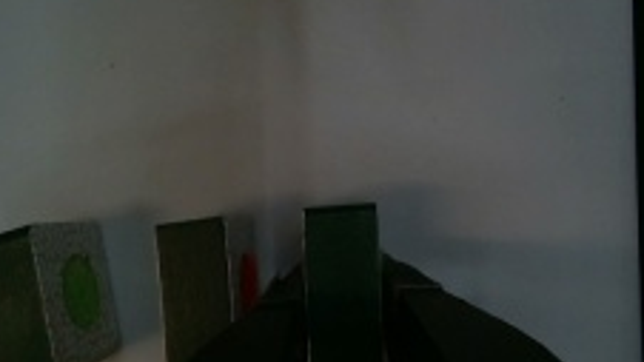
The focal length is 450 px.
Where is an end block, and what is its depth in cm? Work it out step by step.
Pixel: (340, 280)
Opposite edges: (305, 293), (379, 291)
Size in pixels = sqrt((379 - 305)^2 + (293 - 291)^2) = 74 px
True size: about 2.0 cm
Depth = focal length * true size / size in pixels = 450 * 2.0 / 74 = 12.2 cm
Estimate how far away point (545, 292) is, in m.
0.15
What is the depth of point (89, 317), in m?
0.15
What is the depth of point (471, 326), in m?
0.10
